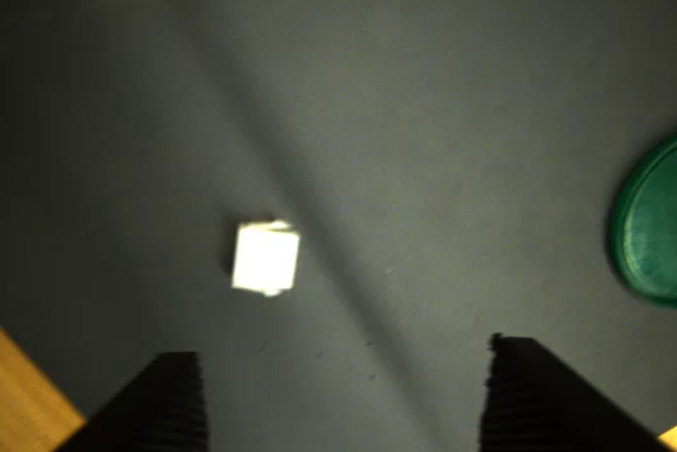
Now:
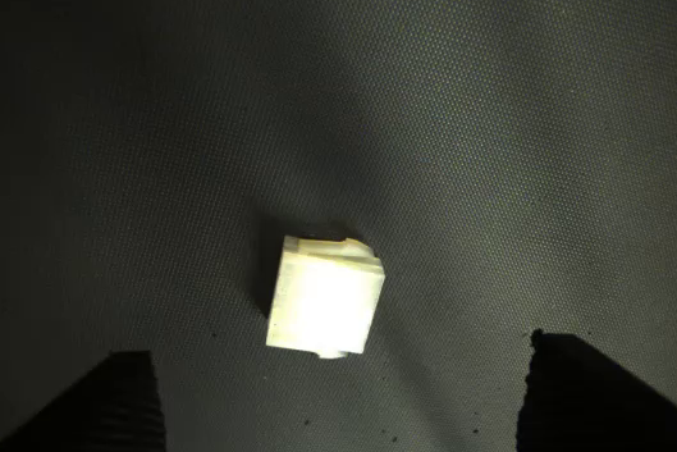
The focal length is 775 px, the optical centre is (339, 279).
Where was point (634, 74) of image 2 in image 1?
[481, 57]
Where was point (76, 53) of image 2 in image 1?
[121, 45]
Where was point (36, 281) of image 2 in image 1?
[89, 204]
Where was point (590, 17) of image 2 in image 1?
[450, 19]
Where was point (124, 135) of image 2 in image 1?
[152, 99]
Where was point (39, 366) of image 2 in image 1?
[89, 268]
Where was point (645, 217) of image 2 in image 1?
[499, 154]
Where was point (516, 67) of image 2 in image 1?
[406, 52]
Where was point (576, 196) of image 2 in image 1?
[452, 140]
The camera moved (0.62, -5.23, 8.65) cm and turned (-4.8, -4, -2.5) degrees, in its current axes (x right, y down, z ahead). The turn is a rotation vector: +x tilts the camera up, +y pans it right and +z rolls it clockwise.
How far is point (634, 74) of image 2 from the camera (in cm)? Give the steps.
Same point in image 1: (481, 57)
Lens distortion: small
Without the rotation = (481, 57) rotated by (4.8, 4, 2.5) degrees = (554, -11)
Parallax in y = -11 - 74 = -85 px
Pixels from centre = -11 - 279 = -290 px
Depth = (focal length * move down - pixels from centre * move ahead) / parallax = (775 * (-5.23) - (-290) * 8.65) / (-85) = (-4053.25 - (-2508.5)) / (-85) = -1544.75 / (-85) = 18.2 cm
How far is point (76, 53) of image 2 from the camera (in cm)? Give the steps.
Same point in image 1: (121, 45)
Lens distortion: small
Without the rotation = (121, 45) rotated by (4.8, 4, 2.5) degrees = (185, -32)
Parallax in x = 185 - 76 = 109 px
Pixels from centre = 185 - 339 = -154 px
Depth = (focal length * move right - pixels from centre * move ahead) / parallax = (775 * 0.62 - (-154) * 8.65) / 109 = (480.5 - (-1332.1)) / 109 = 1812.6 / 109 = 16.6 cm
